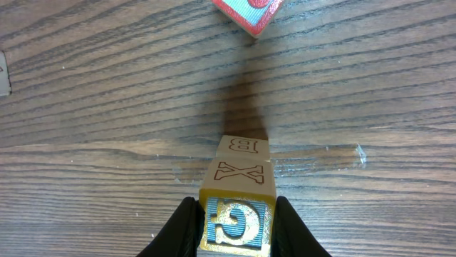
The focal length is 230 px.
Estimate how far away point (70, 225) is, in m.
0.199
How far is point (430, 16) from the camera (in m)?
0.120
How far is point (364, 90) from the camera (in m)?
0.136
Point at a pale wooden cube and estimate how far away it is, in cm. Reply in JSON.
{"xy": [236, 146], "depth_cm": 13.7}
